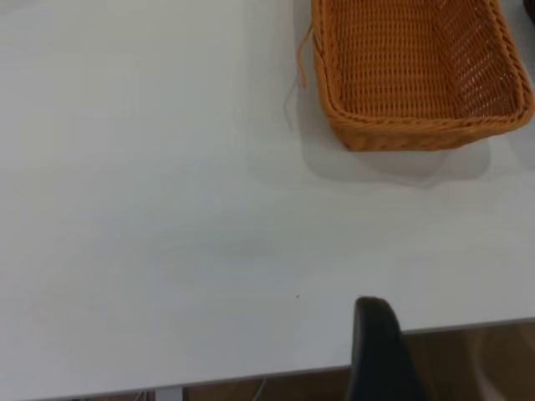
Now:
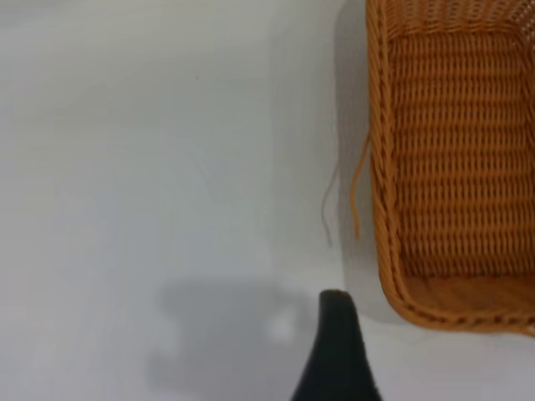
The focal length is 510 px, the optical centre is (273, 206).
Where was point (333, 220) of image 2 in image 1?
[292, 111]
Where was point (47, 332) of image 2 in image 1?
[59, 188]
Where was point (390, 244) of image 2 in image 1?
[327, 82]
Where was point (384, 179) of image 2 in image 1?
[323, 47]
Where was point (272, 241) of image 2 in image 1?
[243, 125]
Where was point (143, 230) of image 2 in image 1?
[140, 118]
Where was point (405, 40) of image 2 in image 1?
out of view
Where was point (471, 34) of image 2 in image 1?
out of view
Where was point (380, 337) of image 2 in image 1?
[332, 189]
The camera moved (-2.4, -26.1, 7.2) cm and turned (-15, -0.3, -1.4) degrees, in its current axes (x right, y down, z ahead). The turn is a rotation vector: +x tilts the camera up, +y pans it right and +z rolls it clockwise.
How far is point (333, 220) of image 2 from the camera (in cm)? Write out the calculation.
Same point in image 1: (292, 111)
Lens distortion: small
Without the rotation = (292, 111) rotated by (15, 0.3, 1.4) degrees = (301, -37)
Disparity in y = -37 - 220 = -257 px
Pixels from centre = -37 - 206 = -243 px
Depth = (focal length · move down - pixels from centre · move ahead) / disparity = (510 · (-26.1) - (-243) · 7.2) / (-257) = (-13311 - (-1749.6)) / (-257) = -11561.4 / (-257) = 45.0 cm
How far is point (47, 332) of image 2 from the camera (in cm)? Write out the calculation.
Same point in image 1: (59, 188)
Lens distortion: small
Without the rotation = (59, 188) rotated by (15, 0.3, 1.4) degrees = (54, 45)
Disparity in y = 45 - 332 = -287 px
Pixels from centre = 45 - 206 = -161 px
Depth = (focal length · move down - pixels from centre · move ahead) / disparity = (510 · (-26.1) - (-161) · 7.2) / (-287) = (-13311 - (-1159.2)) / (-287) = -12151.8 / (-287) = 42.3 cm
